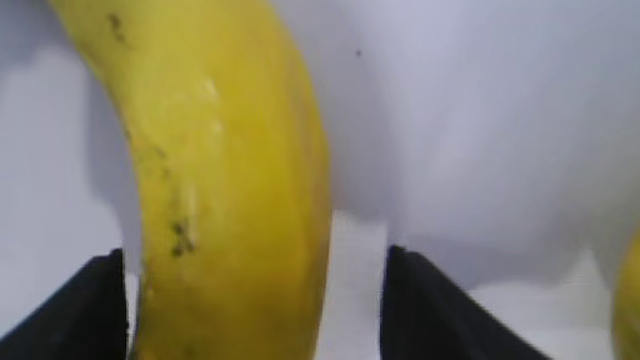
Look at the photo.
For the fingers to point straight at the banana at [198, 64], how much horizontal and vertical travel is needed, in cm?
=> Left by 0.8 centimetres; up by 4.9 centimetres.
